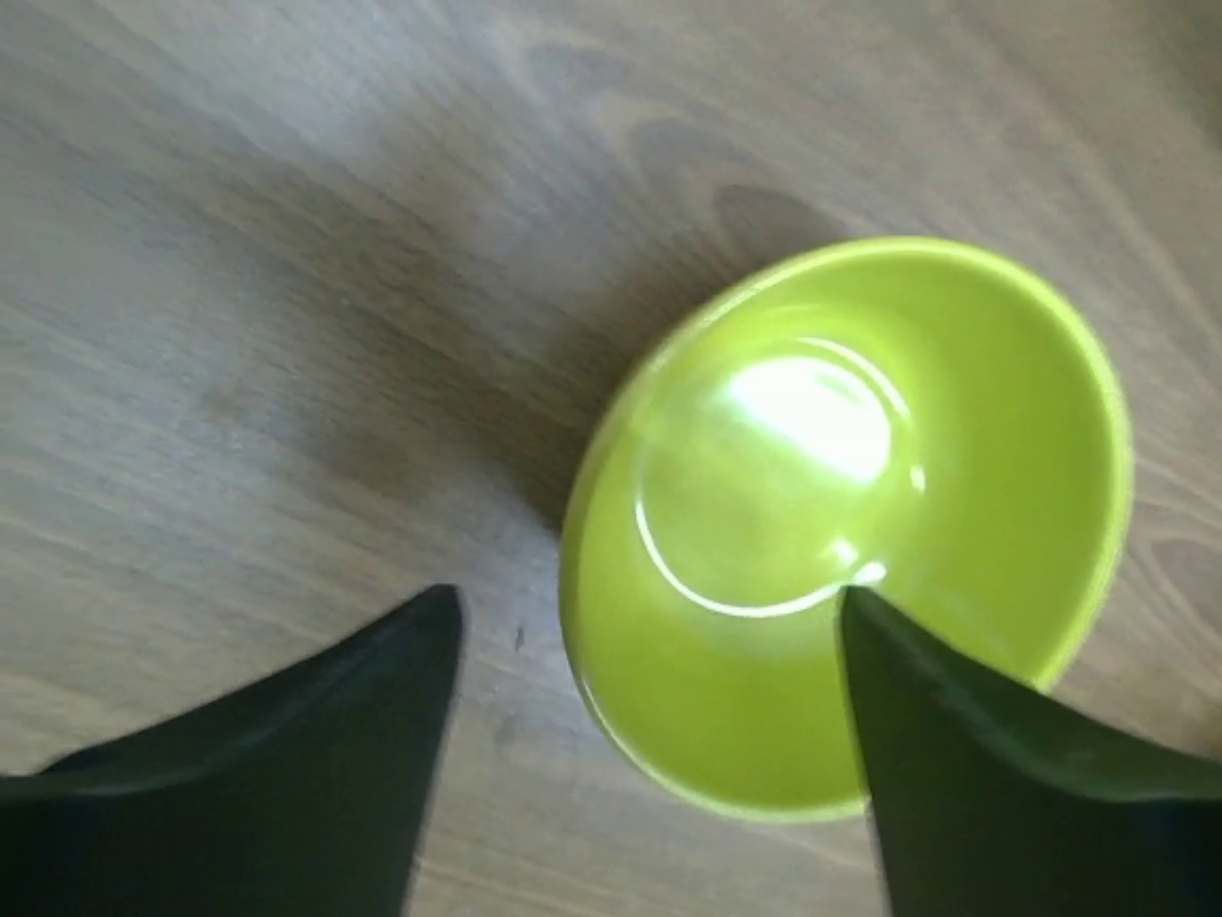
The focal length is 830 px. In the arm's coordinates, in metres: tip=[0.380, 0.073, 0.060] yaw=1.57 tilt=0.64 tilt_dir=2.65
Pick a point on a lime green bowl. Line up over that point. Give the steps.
Lime green bowl: pixel (894, 417)
Where the gripper would land: (620, 564)
Error right in the picture ≈ 0.066 m
Error up in the picture ≈ 0.024 m
Picture right, in the arm's axes = (cos(yaw), sin(yaw)) = (cos(1.57), sin(1.57)) = (0.001, 1.000)
Picture up, in the arm's axes = (-sin(yaw), cos(yaw)) = (-1.000, 0.001)
Move = error right · picture right + error up · picture up = 0.066 · (0.001, 1.000) + 0.024 · (-1.000, 0.001) = (-0.024, 0.066) m
New position = tip + move = (0.380, 0.073) + (-0.024, 0.066) = (0.356, 0.139) m
Distance to move = √((-0.024)² + 0.066²) = 0.070 m
Lined up to begin with (within 0.02 m)? 0.070 ≥ 0.02, so no
